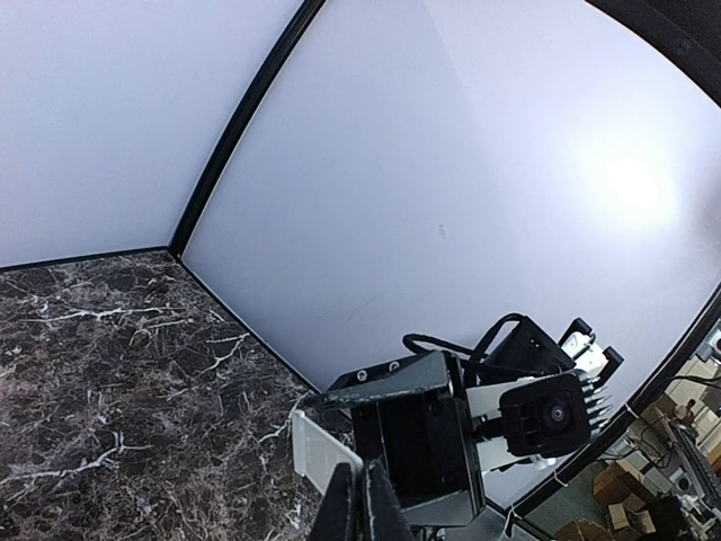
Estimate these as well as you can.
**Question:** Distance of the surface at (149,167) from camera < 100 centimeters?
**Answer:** Yes

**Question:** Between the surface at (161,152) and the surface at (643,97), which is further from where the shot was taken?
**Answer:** The surface at (161,152)

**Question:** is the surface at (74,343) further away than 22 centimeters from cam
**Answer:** Yes

